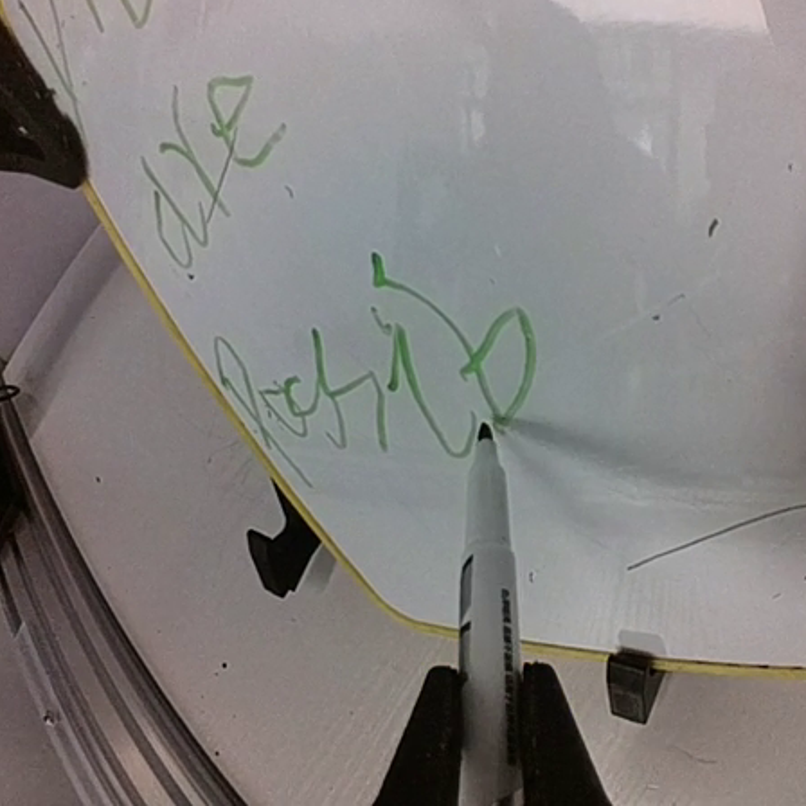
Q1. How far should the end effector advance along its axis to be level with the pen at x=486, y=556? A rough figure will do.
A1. 2 centimeters.

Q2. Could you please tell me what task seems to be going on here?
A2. The gripper seems to be using a marker to write on a white board.

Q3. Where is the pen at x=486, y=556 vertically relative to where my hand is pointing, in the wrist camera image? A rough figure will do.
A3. 1 centimeter up.

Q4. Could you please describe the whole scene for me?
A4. A black gripper holds a white marker with its dark tip at a glossy white board that has a yellow edge. Green handwriting runs across the left and middle of the board, and black clips or supports are visible along its edge. A pale surface lies beyond the board, with metallic rails at the lower left.

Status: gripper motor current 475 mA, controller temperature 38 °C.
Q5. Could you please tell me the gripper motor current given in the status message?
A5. The gripper motor current is given as 475 mA.

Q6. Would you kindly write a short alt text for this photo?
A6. A black gripper holds a marker against a white board with green handwriting on it.

